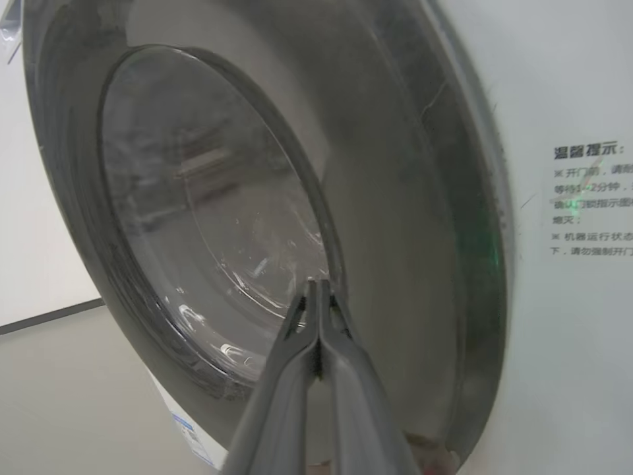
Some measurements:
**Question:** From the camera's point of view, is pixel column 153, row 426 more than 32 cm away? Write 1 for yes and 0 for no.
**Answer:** 1

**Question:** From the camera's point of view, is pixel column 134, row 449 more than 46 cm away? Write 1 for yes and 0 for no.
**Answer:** 1

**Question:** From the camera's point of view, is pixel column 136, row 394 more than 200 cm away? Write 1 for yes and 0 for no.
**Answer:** 0

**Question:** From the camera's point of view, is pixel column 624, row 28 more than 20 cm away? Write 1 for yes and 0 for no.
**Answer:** 0

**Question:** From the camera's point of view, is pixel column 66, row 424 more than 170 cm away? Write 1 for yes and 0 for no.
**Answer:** 0

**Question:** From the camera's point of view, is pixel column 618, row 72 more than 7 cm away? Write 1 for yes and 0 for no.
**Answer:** 1

